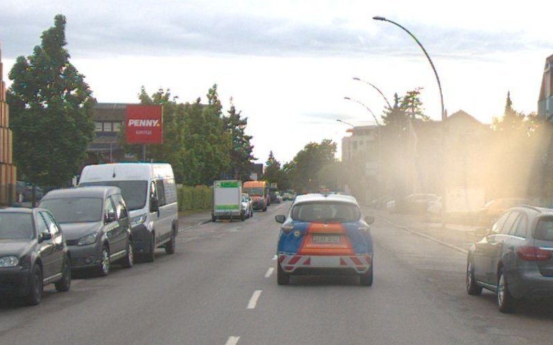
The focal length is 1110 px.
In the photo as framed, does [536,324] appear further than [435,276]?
No

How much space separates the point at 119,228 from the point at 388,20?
32.8 metres

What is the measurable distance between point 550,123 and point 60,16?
3122 cm

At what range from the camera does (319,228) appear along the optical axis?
18.7m

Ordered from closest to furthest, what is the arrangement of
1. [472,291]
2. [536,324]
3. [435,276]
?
1. [536,324]
2. [472,291]
3. [435,276]

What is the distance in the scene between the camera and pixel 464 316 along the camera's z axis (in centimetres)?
1426

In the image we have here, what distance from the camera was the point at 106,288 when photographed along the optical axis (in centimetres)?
1970

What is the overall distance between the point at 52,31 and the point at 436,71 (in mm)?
18593

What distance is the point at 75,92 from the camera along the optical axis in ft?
162

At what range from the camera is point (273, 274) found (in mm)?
22136

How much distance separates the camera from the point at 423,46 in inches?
2155

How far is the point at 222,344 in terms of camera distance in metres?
11.5

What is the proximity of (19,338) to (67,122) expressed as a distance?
1416 inches

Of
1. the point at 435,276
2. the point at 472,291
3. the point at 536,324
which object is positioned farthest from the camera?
the point at 435,276

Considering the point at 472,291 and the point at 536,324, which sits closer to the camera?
the point at 536,324

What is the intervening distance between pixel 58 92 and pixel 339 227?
31949 millimetres

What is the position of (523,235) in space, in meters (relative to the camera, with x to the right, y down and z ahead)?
(3.35, 0.81, 14.87)

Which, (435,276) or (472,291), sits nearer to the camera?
(472,291)

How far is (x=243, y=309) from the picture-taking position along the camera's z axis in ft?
49.2

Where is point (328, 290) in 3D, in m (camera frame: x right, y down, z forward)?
(0.84, 1.84, 18.08)

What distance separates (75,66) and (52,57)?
102 cm

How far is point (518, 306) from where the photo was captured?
14.8 m

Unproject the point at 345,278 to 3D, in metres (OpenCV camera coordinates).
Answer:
(1.27, 1.86, 20.30)
